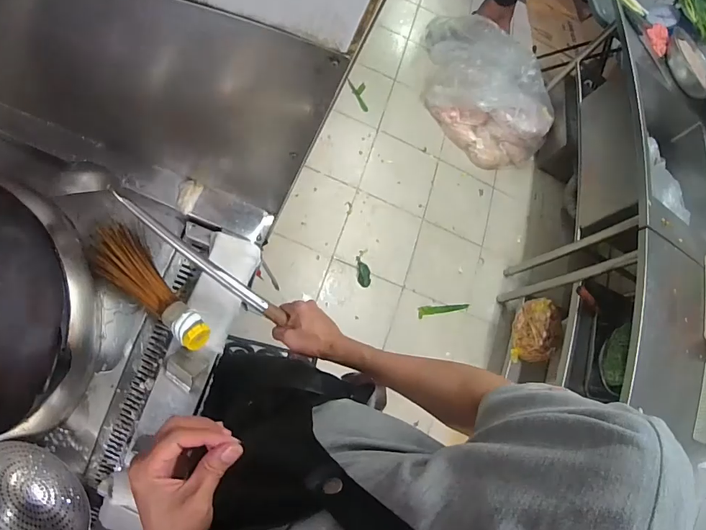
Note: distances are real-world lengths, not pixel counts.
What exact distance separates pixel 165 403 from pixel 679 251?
55.46 inches

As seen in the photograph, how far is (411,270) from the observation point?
1.77 m

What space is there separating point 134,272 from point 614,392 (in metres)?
1.37

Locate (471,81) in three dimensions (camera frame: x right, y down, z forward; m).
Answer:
(0.529, -0.764, 1.737)

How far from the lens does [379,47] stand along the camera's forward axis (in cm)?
202.1

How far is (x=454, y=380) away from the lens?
1.653ft

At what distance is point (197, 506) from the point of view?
30.6 cm

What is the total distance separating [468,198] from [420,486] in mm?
1781

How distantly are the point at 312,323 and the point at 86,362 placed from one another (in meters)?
0.42

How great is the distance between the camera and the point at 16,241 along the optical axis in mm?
571

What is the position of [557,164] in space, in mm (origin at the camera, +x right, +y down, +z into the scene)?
(1031, -463, 1997)

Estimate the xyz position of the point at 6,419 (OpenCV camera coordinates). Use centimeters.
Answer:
(-61.5, 31.2, 59.5)

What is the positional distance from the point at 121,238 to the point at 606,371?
138.8 centimetres

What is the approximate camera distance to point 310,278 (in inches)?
65.46

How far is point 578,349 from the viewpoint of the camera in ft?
4.23

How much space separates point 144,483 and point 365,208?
5.041 ft

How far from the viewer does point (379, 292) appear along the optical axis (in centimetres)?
172.1

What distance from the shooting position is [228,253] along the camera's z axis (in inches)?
30.74
